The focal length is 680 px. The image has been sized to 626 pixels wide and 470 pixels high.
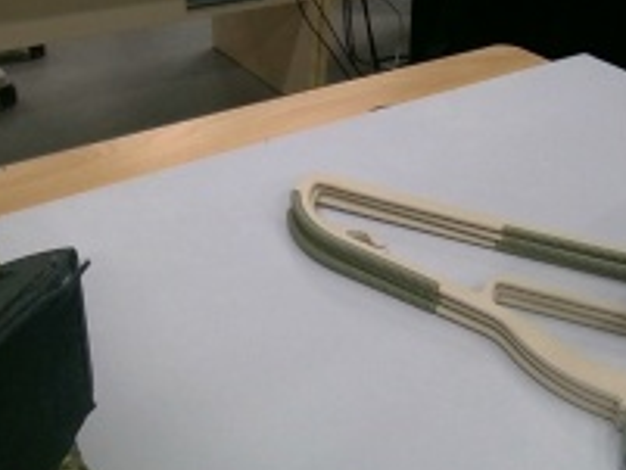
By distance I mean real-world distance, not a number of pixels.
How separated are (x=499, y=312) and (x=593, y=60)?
445 millimetres

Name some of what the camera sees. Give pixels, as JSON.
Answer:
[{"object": "hanger", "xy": [474, 284]}]

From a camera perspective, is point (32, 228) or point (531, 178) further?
point (531, 178)

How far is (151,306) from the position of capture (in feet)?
1.209

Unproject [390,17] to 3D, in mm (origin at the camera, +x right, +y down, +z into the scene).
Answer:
(240, -671, 2073)

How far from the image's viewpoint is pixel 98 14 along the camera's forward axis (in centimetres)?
144.8

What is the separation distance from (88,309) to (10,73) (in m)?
1.890

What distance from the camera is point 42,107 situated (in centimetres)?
184.3

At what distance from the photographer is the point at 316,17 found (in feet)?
5.738

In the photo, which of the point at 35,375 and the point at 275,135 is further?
the point at 275,135

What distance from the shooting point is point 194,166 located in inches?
19.19

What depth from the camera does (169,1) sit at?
4.997 feet

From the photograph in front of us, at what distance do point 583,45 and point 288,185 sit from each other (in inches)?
39.23

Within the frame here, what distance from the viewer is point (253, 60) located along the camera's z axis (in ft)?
6.793

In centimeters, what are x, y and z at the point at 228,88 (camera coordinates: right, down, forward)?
(-24.7, -43.2, 199.9)

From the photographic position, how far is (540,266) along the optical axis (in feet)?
1.359

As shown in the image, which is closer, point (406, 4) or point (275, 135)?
point (275, 135)

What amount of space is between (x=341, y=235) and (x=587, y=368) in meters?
0.153
